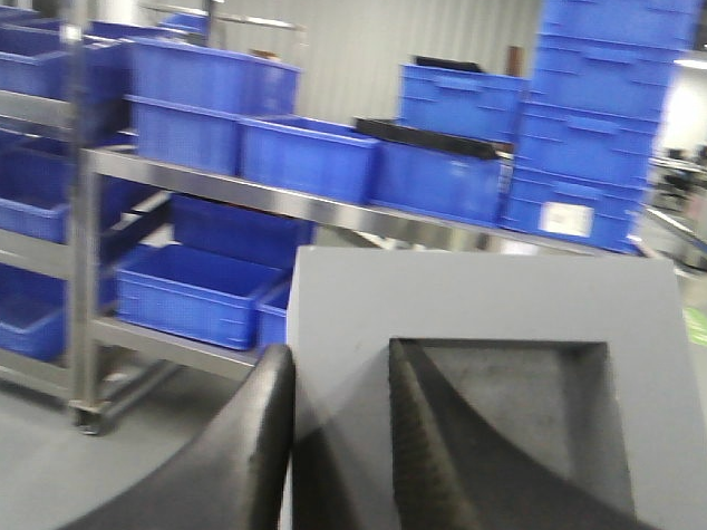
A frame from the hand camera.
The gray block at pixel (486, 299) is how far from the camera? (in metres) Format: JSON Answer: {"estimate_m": 0.135}
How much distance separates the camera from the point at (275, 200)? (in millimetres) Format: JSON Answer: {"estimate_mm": 1354}
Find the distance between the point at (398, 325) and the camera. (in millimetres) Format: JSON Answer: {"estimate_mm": 127}
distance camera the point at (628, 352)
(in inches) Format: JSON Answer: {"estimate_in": 5.3}
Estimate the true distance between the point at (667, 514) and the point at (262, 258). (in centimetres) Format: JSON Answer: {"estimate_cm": 178.0}
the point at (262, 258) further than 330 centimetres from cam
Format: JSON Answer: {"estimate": false}
